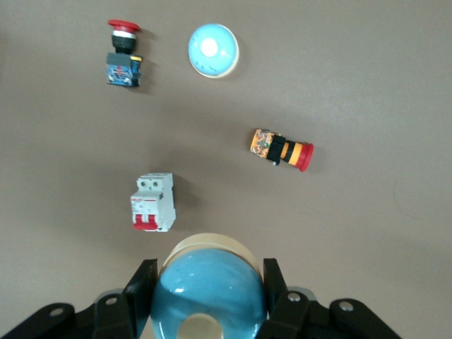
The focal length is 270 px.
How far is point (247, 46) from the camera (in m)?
0.347
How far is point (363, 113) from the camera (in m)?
0.346
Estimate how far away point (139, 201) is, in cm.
35.1
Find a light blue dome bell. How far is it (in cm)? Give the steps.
Pixel: (212, 45)
Edge pixels: (188, 50), (238, 50)
Apparent size = 238 - 188 = 50 px
Actual size ≈ 6.1 cm
Distance from the camera = focal length * actual size / apparent size = 270 * 6.1 / 50 = 32.9 cm
